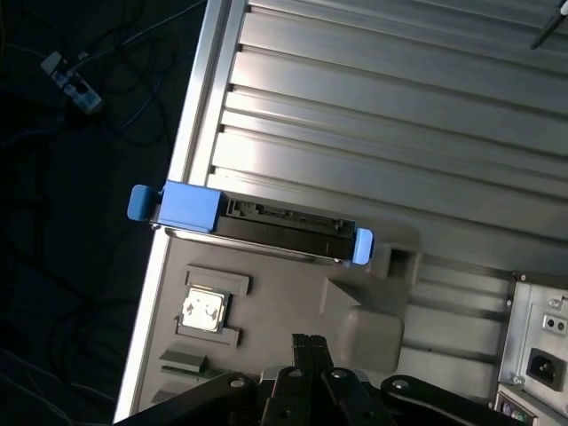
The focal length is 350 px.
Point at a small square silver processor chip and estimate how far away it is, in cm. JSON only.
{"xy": [204, 305], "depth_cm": 30.2}
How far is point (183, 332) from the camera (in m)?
0.30
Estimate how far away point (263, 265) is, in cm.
31.6
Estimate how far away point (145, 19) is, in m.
1.16
